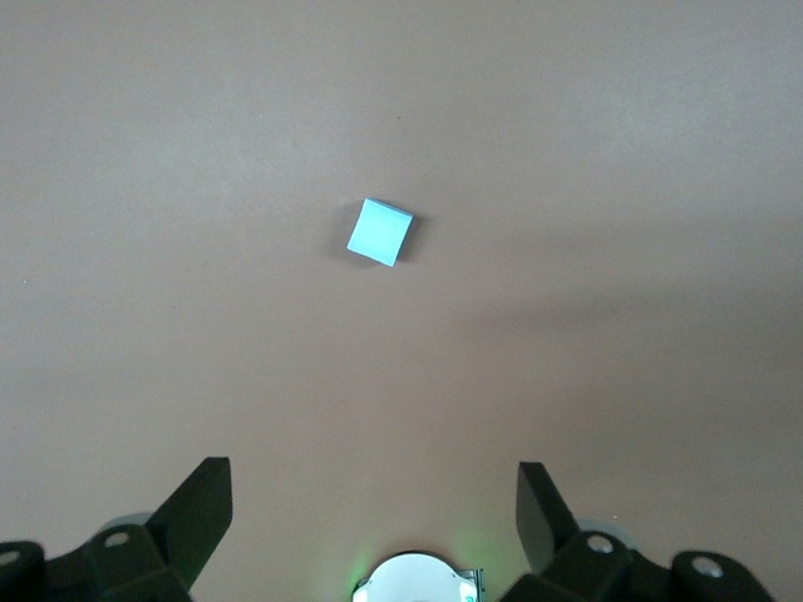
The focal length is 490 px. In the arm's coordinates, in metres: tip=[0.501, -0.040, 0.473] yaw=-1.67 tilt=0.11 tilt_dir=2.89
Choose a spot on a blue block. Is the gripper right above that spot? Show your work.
Blue block: pixel (379, 231)
Spot straight below the gripper: (403, 283)
Error right in the image ≈ -0.025 m
Error up in the image ≈ 0.070 m
Image right, in the arm's axes = (cos(yaw), sin(yaw)) = (cos(-1.67), sin(-1.67)) = (-0.099, -0.995)
Image up, in the arm's axes = (-sin(yaw), cos(yaw)) = (0.995, -0.099)
Move = error right * image right + error up * image up = -0.025 * (-0.099, -0.995) + 0.070 * (0.995, -0.099) = (0.072, 0.018) m
New position = tip + move = (0.501, -0.040) + (0.072, 0.018) = (0.573, -0.022) m
Distance to move = sqrt(0.072^2 + 0.018^2) = 0.074 m
Lined up (within 0.02 m)? 0.074 >= 0.02, so no
